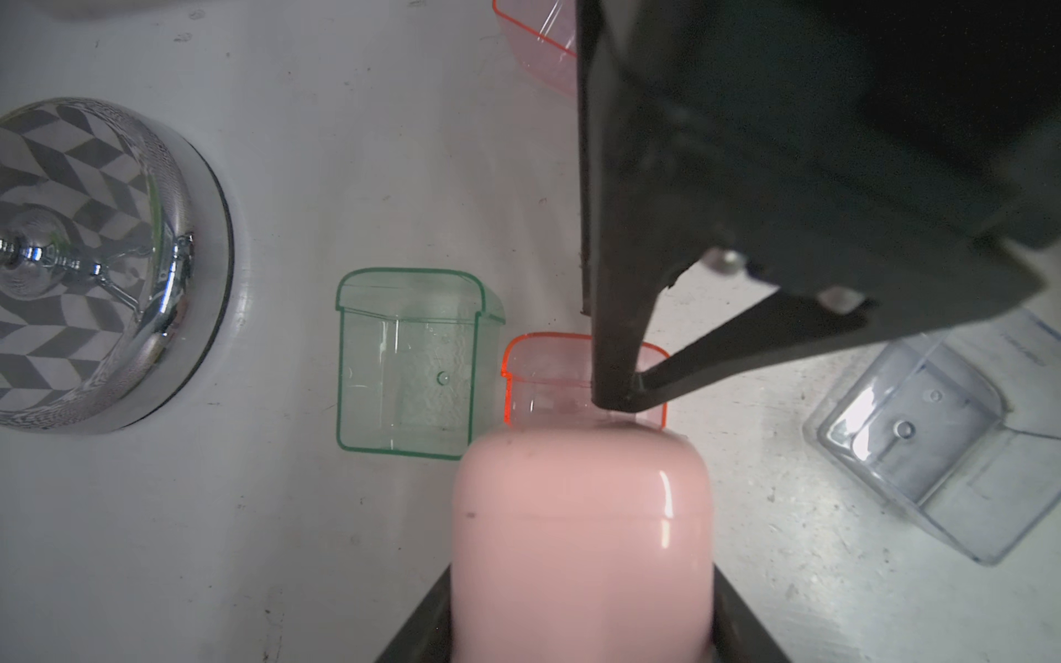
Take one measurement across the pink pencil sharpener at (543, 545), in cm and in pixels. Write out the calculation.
Actual span ≈ 5.2 cm
Endpoints: (452, 545), (712, 545)
Apparent span = 712 - 452 = 260 px
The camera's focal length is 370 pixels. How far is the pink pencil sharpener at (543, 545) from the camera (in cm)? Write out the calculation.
Distance from the camera = focal length · actual span / apparent span = 370 · 5.2 / 260 = 7.4 cm
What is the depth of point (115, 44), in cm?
20.3
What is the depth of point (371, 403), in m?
0.166
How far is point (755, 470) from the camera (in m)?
0.141
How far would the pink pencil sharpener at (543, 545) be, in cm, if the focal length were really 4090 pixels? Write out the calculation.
Distance from the camera = focal length · actual span / apparent span = 4090 · 5.2 / 260 = 81.8 cm
